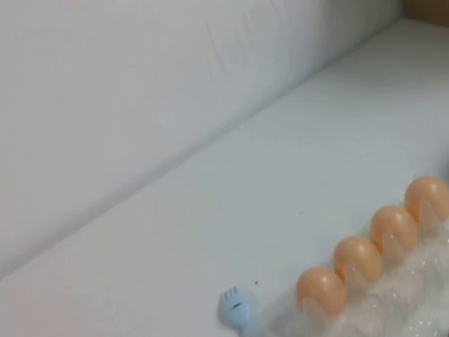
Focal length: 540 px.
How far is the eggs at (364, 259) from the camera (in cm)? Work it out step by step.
Real size ~ 4.6 cm
Edges: (333, 256), (382, 261)
Apparent size = sqrt((382 - 333)**2 + (261 - 256)**2) = 49 px
Distance = focal length * real size / apparent size = 540 * 4.6 / 49 = 50.7 cm
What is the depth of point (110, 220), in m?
0.76
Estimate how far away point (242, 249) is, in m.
0.63
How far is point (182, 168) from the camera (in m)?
0.80
